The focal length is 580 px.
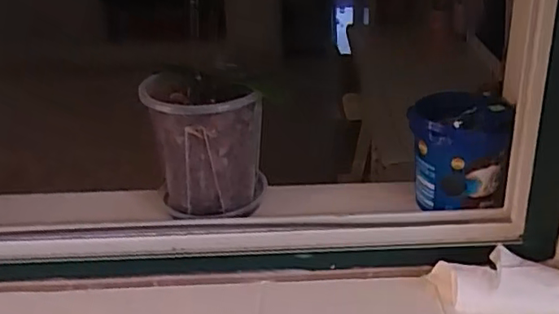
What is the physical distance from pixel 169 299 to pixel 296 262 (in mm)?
146

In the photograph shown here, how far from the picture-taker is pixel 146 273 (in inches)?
27.37

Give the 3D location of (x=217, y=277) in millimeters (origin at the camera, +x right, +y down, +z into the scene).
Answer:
(-70, 138, 687)

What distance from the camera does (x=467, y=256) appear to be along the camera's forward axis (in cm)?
65.9

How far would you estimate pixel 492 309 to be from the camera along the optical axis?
1.994 ft

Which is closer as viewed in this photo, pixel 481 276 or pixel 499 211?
pixel 481 276

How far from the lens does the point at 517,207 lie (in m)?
0.704

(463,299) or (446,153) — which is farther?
(446,153)

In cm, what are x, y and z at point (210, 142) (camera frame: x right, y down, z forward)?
(-8.2, -1.8, 71.1)

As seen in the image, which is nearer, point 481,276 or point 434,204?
point 481,276

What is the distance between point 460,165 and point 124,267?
1.364 feet

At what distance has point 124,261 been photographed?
2.309 ft

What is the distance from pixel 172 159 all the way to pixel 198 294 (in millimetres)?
175

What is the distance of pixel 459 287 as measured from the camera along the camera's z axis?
62.2cm

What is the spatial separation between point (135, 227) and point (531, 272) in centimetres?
46.2

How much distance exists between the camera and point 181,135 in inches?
27.68

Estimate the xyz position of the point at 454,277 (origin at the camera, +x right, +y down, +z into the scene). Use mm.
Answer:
(191, 132, 630)

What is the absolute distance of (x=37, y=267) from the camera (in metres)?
0.706

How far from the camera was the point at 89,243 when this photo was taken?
2.379 feet

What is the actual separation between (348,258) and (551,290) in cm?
22.2

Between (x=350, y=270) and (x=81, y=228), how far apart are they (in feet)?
1.114
